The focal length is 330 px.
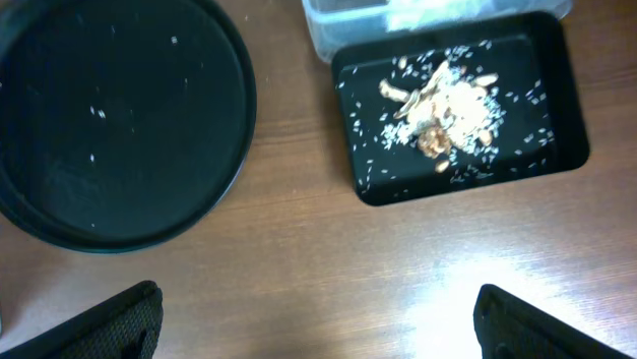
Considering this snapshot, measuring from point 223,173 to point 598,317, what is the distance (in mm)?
491

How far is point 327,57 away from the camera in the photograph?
1.351 ft

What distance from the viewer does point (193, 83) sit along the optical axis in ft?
1.366

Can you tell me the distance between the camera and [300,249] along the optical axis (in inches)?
16.01

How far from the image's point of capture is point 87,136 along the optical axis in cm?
41.4

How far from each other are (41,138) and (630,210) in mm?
744

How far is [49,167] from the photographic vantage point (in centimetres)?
41.3

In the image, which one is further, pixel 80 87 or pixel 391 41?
pixel 80 87

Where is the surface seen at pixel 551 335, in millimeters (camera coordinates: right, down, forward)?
(46, 31, 65)

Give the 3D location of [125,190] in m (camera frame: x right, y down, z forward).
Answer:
(-0.242, 0.014, 0.410)

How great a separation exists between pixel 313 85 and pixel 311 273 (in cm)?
23.3

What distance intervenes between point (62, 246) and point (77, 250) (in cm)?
1.8

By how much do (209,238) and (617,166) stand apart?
20.23 inches

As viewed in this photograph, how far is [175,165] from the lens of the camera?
0.410 m

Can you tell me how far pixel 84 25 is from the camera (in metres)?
0.423

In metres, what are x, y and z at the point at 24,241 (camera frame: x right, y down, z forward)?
(-0.373, 0.079, 0.413)

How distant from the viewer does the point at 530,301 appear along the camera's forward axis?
401 mm

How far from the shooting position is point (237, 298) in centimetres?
40.4

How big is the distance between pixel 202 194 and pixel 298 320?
0.194 meters
